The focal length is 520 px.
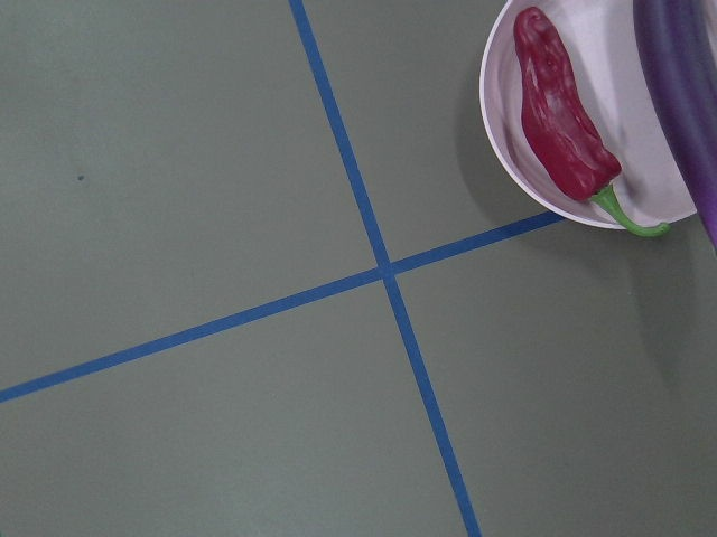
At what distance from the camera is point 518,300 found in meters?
0.394

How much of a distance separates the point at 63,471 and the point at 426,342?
329 mm

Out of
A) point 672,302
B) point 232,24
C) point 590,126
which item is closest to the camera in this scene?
point 590,126

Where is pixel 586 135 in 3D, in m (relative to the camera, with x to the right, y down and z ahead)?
(0.151, -0.090, 0.345)

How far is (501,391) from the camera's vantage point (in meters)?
0.397

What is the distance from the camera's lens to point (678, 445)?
0.383 metres

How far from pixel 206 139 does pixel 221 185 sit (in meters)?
0.039

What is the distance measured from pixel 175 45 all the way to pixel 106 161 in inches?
4.34

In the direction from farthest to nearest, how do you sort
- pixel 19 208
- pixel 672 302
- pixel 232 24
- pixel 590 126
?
pixel 19 208 > pixel 232 24 > pixel 672 302 > pixel 590 126

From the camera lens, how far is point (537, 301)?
1.286 feet

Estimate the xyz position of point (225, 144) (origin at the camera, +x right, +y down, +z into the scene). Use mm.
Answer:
(-106, -101, 416)

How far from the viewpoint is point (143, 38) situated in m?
0.421

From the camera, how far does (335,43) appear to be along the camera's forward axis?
403mm

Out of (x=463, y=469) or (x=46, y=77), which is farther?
(x=46, y=77)

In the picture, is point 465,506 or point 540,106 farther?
point 465,506

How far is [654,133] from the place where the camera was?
0.371 meters

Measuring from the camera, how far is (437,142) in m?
0.397

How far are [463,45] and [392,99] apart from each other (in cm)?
6.6

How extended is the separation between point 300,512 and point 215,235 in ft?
0.770

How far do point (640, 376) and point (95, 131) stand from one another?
1.542 feet

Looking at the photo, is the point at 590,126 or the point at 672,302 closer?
the point at 590,126

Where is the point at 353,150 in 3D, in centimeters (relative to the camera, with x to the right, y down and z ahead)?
(-0.4, -9.4, 40.5)

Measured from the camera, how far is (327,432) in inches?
16.33
